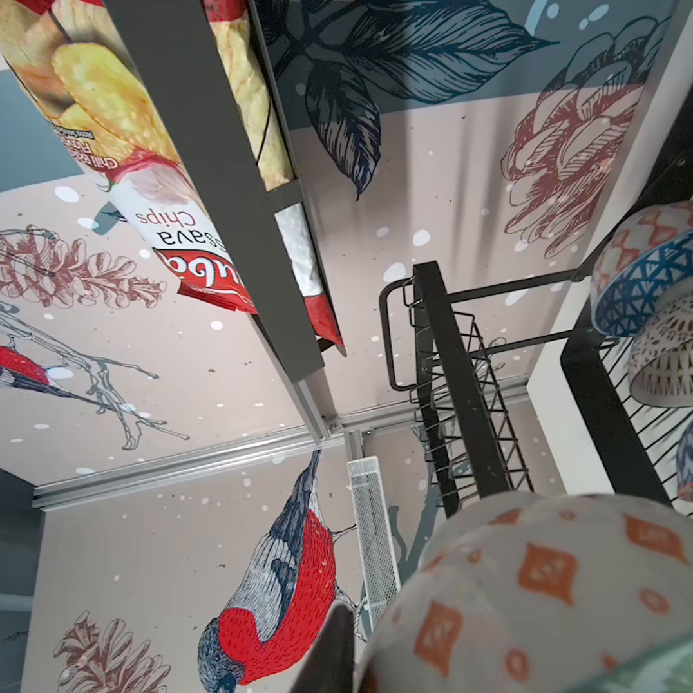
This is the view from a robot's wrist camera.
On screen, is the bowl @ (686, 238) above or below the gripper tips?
In the picture, the bowl @ (686, 238) is above the gripper tips.
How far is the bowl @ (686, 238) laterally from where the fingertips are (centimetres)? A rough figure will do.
17 cm to the right, roughly.
